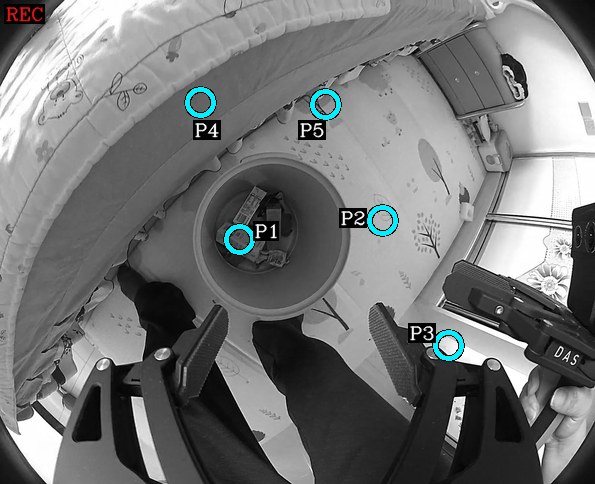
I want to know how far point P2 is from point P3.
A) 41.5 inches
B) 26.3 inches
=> B
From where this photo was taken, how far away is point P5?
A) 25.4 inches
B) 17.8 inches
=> A
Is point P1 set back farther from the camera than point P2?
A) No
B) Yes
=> A
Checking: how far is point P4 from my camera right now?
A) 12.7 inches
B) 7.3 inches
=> B
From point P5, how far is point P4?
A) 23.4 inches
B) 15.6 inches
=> A
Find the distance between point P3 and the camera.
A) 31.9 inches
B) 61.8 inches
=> A
